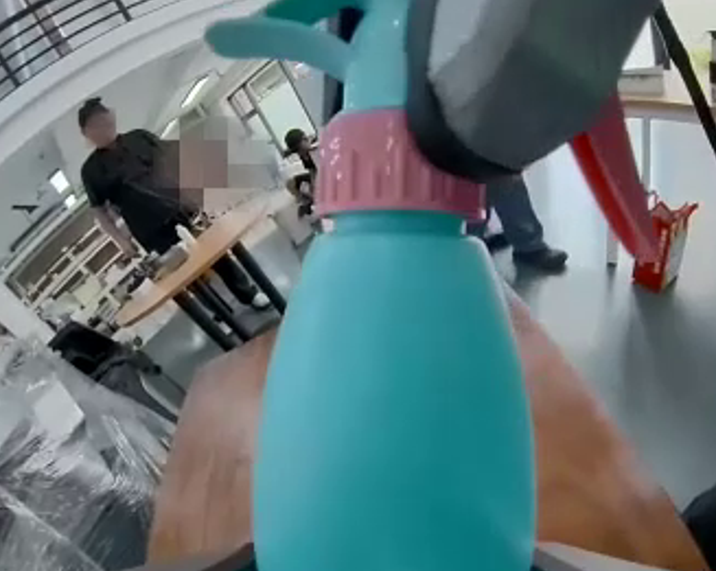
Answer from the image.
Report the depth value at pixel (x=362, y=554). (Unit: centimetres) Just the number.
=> 4.4
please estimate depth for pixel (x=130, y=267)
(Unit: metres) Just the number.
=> 3.249
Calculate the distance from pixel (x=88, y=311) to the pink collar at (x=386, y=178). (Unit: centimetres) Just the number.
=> 416.4
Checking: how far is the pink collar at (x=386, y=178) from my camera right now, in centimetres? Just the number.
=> 5.7
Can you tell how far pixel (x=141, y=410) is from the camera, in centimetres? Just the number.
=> 81.6
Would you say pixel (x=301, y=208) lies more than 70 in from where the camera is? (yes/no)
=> yes
